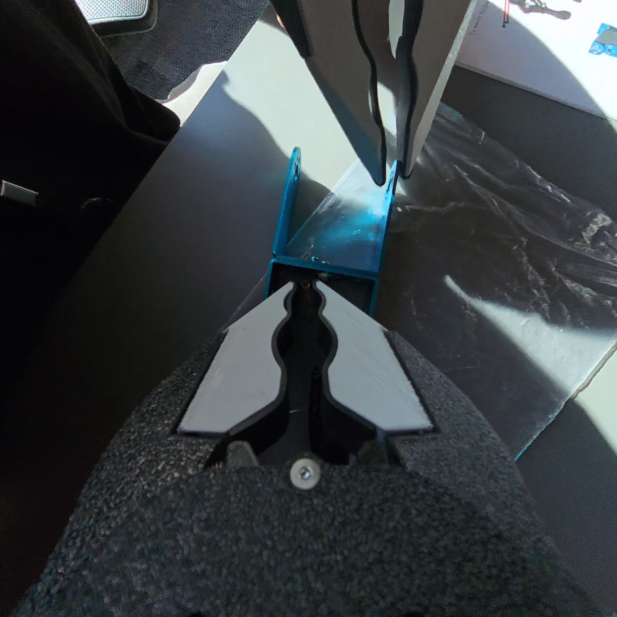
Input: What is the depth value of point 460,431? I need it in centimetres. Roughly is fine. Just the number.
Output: 6
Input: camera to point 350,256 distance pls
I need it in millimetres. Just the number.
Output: 155
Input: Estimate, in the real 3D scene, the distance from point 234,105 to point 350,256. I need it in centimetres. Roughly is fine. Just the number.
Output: 12
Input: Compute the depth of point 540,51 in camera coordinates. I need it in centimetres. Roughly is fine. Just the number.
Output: 15
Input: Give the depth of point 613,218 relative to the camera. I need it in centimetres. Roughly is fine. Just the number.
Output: 15
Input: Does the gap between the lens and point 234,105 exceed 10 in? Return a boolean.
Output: False
